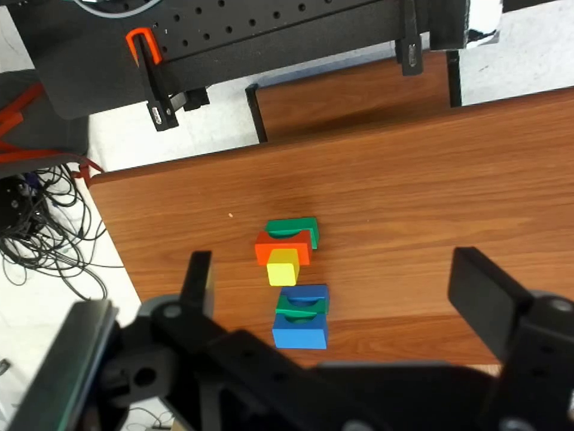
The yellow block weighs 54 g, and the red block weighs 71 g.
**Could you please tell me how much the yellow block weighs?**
The yellow block weighs 54 g.

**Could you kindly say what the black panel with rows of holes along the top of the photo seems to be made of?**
It seems to be made of dark-coated metal.

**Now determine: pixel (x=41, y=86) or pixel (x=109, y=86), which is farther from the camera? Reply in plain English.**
Pixel (x=41, y=86) sits farther back.

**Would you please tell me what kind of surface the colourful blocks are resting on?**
They are resting on a brown wood-grain tabletop.

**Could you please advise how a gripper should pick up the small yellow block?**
Gently, by its opposite sides

